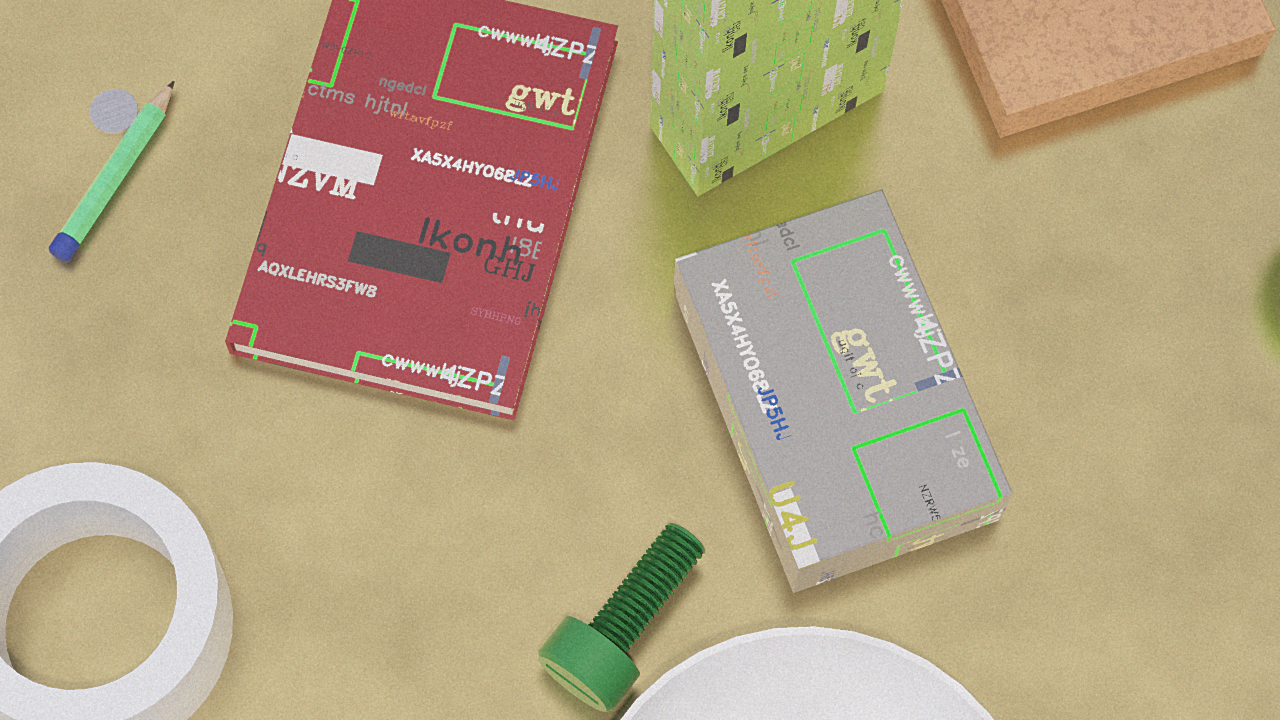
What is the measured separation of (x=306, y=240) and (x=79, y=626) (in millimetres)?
184

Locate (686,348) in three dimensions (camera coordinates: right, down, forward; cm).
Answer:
(1.9, -0.5, 119.0)

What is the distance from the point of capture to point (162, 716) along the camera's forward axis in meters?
1.107

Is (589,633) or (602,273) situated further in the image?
(602,273)

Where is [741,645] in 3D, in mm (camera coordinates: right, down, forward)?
(39, 109, 1086)

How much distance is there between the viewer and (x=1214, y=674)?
114.4 cm

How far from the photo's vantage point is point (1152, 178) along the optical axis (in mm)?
1218

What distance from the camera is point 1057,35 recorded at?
1213 millimetres

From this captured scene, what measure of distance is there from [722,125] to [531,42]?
0.110m

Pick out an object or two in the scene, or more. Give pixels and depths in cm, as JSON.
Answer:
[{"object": "coin", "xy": [113, 111], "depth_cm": 122.2}, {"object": "box", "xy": [840, 390], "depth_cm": 114.4}]

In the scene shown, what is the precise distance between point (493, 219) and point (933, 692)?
0.274 metres

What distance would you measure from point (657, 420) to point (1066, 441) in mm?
170

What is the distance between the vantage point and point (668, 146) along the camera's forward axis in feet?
3.979

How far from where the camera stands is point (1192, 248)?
120.7 centimetres

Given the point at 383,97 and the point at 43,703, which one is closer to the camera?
the point at 43,703

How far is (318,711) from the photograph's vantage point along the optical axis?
113.6 centimetres

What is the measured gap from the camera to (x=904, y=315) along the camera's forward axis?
115.5 cm
